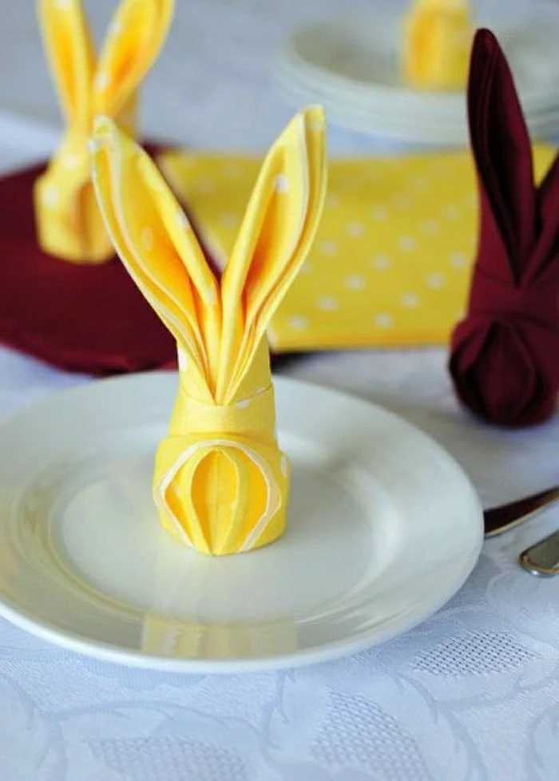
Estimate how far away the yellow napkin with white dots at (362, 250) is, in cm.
134.3
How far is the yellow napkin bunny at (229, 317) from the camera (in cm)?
91.5
